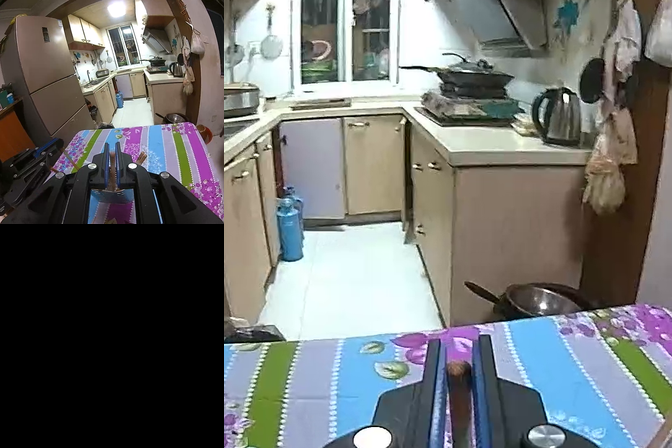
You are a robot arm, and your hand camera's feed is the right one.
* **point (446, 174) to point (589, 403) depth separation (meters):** 1.09
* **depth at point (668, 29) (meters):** 1.03
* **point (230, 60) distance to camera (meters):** 2.70
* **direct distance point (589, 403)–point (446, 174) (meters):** 1.16
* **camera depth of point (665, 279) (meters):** 1.39
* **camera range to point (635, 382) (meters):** 0.50
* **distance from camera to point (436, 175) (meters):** 1.78
